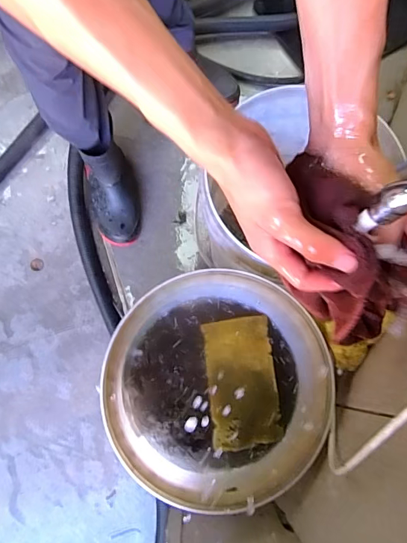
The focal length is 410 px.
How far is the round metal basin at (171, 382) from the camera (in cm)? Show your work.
Edges: (216, 269), (216, 515)
True size ≈ 35.3 cm
Apparent size = 515 - 269 = 246 px
Depth = focal length · true size / apparent size = 410 · 35.3 / 246 = 58.8 cm
